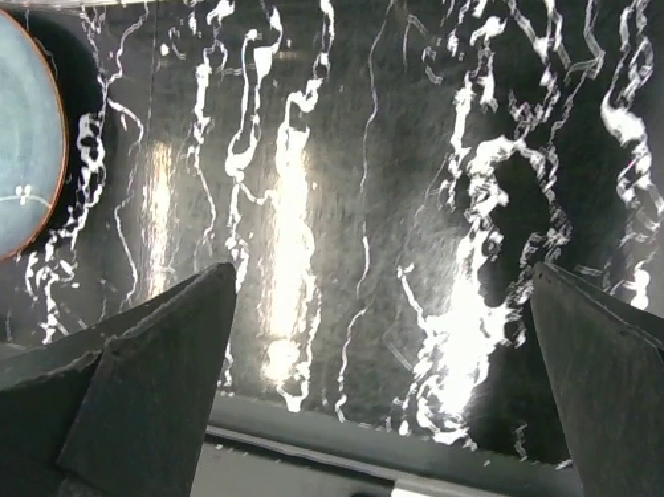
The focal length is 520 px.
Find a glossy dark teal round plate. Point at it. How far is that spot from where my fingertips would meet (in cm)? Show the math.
Where the fingertips would meet: at (380, 273), depth: about 14.9 cm
Glossy dark teal round plate: at (12, 127), depth: about 41.4 cm
Forward = object depth - fingertip depth = 41.4 - 14.9 = 26.5 cm
Right of the fingertips: about -30.0 cm
Down from the fingertips: about -8.2 cm
Total distance = sqrt(forward^2 + right^2 + down^2) = sqrt(26.5^2 + (-30.0)^2 + (-8.2)^2) = 40.9 cm
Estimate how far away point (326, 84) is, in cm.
35.9
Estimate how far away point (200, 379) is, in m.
0.12
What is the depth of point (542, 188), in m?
0.34
